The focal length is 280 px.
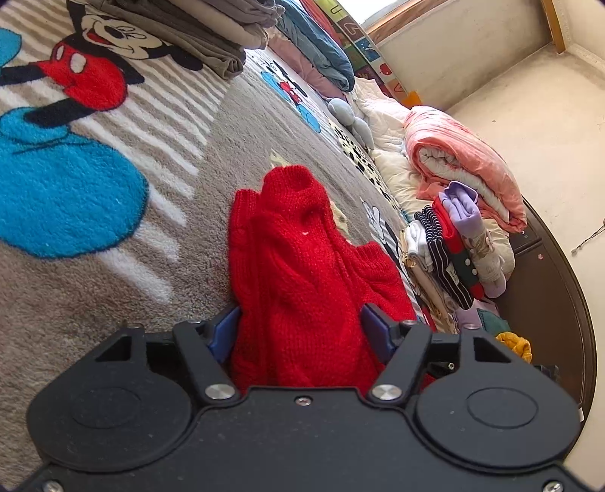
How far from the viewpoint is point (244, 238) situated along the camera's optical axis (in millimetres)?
161

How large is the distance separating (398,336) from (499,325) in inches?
36.19

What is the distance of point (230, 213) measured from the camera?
18.4cm

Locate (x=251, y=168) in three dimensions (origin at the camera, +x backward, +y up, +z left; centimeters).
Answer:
(-24.6, 6.8, 4.8)

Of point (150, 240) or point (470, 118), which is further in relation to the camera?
point (470, 118)

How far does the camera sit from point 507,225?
891 millimetres

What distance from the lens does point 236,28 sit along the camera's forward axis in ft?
0.94

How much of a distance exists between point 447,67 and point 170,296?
2.08 m

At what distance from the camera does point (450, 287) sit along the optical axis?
1.737 ft

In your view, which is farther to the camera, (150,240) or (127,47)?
(127,47)

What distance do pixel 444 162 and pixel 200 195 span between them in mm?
934

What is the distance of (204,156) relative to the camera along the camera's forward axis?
0.637 feet

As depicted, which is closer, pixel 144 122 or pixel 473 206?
pixel 144 122

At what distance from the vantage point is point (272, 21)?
316 millimetres

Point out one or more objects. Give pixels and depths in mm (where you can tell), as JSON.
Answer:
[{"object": "rolled pink quilt", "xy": [461, 162], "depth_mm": 842}, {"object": "red knit sweater", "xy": [302, 265]}, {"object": "fleece blanket", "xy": [113, 284], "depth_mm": 95}]

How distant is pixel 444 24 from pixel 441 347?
2000 mm

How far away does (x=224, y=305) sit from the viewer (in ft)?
0.46

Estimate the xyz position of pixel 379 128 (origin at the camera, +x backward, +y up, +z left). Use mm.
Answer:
(-1172, 521, -341)
